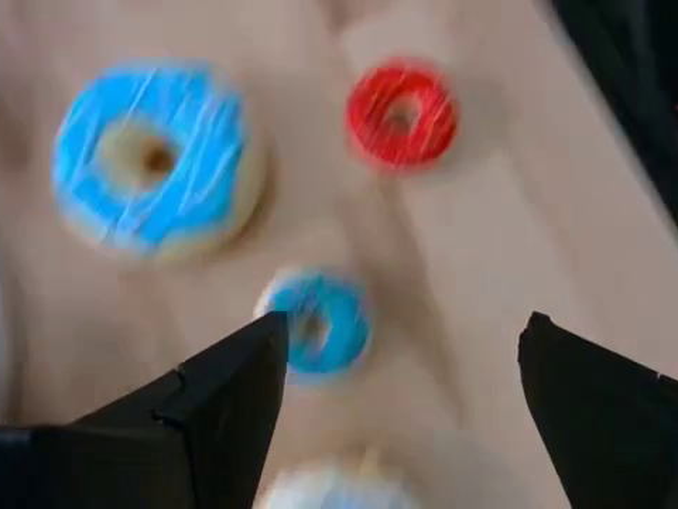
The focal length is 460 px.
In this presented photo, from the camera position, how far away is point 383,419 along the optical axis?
197 mm

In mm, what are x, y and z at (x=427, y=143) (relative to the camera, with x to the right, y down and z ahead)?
(37, -46, 190)

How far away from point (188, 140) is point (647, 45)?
0.665 ft

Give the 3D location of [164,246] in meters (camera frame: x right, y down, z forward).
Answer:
(-0.068, -0.003, 0.185)

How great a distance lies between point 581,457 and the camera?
7.6 centimetres

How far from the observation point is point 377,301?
0.204 m

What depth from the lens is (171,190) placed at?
0.611ft

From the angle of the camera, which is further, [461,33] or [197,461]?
[461,33]

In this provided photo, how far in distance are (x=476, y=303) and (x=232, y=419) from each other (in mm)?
150

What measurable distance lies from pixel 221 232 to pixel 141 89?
0.067 meters

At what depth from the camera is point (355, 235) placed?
20.9cm

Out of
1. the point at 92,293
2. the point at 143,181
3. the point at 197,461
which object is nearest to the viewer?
the point at 197,461

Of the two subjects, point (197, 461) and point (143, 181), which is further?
point (143, 181)

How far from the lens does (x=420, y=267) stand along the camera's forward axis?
205 mm

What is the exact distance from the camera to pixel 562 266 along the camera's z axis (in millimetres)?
201

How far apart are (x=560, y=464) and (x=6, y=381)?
225 mm

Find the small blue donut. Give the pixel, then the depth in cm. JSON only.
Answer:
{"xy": [315, 323], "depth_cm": 18.6}

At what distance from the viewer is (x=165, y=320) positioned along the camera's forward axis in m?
0.210
